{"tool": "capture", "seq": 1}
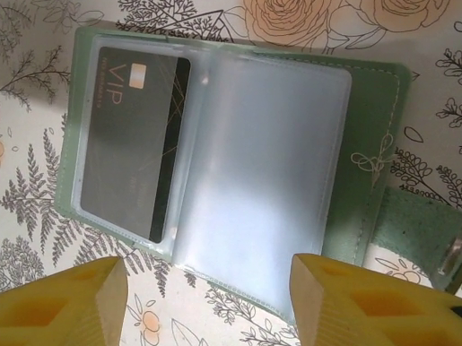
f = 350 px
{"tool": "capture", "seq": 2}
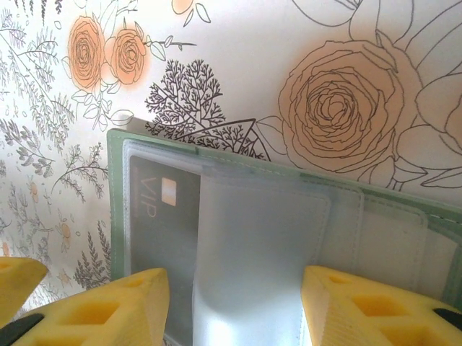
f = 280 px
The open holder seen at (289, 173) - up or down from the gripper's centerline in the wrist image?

up

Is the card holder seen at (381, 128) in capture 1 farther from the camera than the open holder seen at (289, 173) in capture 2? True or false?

True

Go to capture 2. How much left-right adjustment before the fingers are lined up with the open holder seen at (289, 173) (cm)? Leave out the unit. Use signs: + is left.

-1.7

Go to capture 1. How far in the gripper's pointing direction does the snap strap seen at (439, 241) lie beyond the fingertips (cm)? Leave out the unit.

1.8

